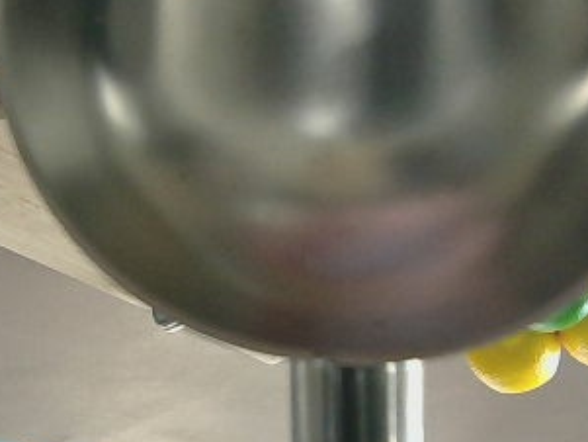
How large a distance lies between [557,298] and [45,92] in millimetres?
64

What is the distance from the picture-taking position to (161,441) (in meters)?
0.817

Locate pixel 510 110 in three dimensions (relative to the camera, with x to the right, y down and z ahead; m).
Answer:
(0.023, -0.012, 0.095)

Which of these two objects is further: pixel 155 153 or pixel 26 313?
pixel 26 313

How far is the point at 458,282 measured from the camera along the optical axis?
0.094m

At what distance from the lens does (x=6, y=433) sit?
29.43 inches

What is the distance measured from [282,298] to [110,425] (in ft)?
2.326

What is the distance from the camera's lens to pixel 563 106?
0.098 meters

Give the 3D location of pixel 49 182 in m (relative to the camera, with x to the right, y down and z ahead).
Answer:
(-0.028, -0.004, 0.102)

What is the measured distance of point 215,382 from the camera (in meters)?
0.721

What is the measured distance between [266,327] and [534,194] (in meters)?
0.032

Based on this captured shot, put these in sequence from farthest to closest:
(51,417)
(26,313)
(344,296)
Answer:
(51,417) → (26,313) → (344,296)

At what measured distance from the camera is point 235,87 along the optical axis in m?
0.091

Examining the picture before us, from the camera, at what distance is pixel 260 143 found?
0.091 m

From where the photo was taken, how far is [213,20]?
9.1 cm

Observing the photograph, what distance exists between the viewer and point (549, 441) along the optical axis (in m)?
1.000

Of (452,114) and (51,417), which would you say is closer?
(452,114)

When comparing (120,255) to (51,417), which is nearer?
(120,255)

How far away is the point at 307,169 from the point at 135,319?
533 millimetres

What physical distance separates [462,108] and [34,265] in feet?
1.539

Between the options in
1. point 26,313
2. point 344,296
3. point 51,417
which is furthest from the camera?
point 51,417

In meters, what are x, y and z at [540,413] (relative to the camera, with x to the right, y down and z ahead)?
(0.242, 0.188, 0.915)
